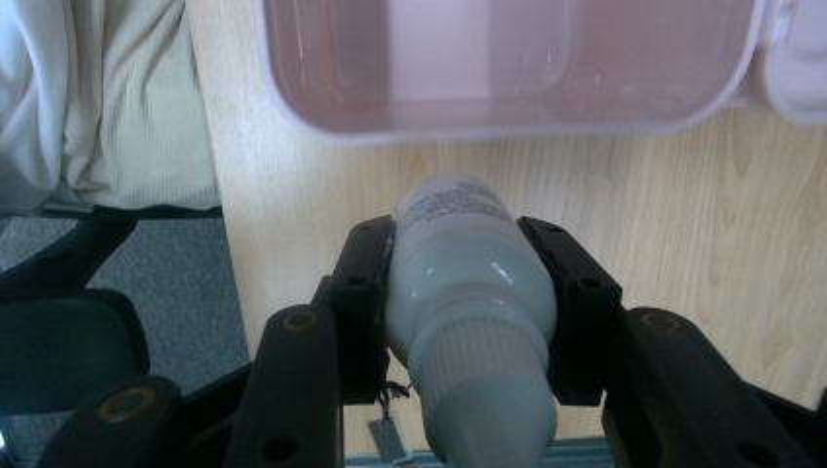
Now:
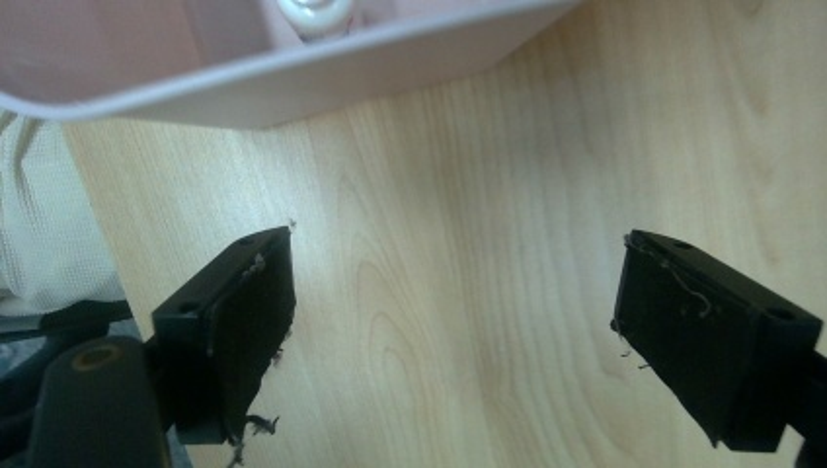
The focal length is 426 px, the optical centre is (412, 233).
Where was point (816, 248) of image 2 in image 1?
[746, 280]
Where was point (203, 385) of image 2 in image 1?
on the gripper
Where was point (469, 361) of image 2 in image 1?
hidden
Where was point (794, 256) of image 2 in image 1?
[730, 283]
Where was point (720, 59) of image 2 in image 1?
[725, 128]
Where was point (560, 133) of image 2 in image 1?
[591, 159]
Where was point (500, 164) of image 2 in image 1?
[540, 173]
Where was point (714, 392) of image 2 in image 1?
on the gripper
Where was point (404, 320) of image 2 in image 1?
hidden
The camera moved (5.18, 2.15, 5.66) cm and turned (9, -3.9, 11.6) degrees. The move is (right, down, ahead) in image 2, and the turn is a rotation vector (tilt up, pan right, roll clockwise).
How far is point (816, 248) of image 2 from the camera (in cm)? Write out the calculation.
In image 1: (746, 280)
Lens distortion: small
Corrected for the turn = (746, 280) rotated by (-9, 3.9, -11.6) degrees = (812, 276)
Shift in y = 276 − 248 = 28 px
Pixels from centre = 276 − 233 = 43 px
Depth = (focal length × move down − pixels from centre × move ahead) / shift = (426 × 2.15 − 43 × 5.66) / 28 = (915.9 − 243.38) / 28 = 672.52 / 28 = 24.0 cm
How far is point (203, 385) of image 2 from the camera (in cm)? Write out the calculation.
In image 1: it moves with the camera, so can't triangulate
Estimated depth ≈ 6.5 cm
